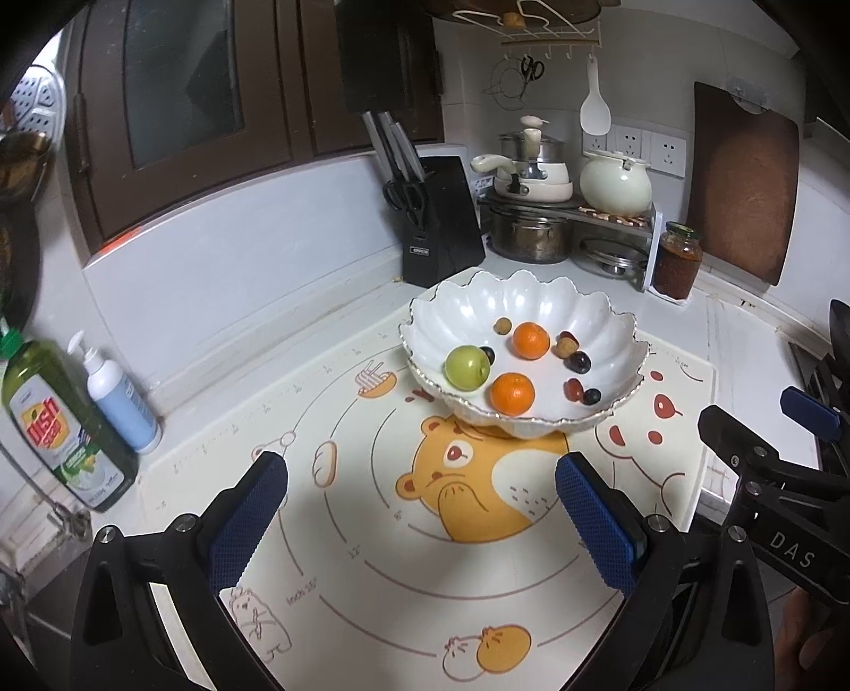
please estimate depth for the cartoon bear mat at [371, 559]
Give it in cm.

Depth: 22.9 centimeters.

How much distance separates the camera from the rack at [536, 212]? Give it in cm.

Looks like 58.7 centimeters.

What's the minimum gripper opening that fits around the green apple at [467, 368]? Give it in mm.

I'd put it at 49 millimeters.

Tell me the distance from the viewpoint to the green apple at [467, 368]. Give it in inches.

Roughly 13.2 inches from the viewpoint.

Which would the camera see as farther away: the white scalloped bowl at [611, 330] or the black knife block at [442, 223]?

The black knife block, I'd say.

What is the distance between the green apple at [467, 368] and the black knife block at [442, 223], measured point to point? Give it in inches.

The distance is about 11.7 inches.

